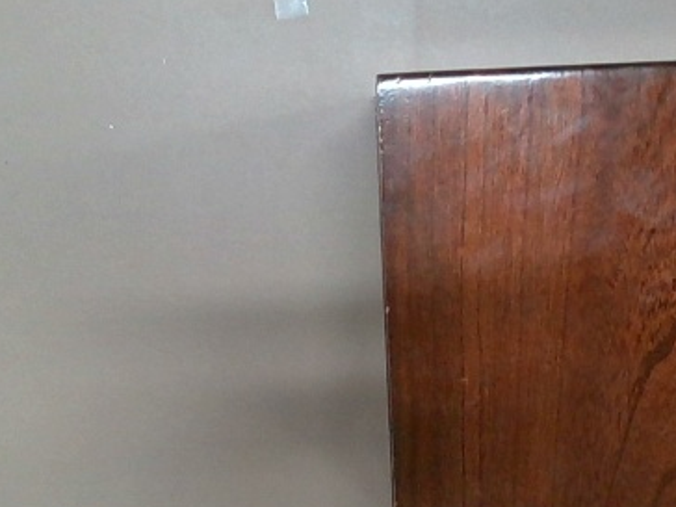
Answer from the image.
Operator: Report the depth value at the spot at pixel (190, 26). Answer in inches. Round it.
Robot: About 21 inches.
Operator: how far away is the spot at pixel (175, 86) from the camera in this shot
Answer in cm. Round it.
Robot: Somewhere near 54 centimeters.
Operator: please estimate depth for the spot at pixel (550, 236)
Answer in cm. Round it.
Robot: Maybe 34 centimeters.
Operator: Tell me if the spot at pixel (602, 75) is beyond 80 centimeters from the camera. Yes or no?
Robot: No
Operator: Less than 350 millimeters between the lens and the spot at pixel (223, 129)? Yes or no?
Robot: No
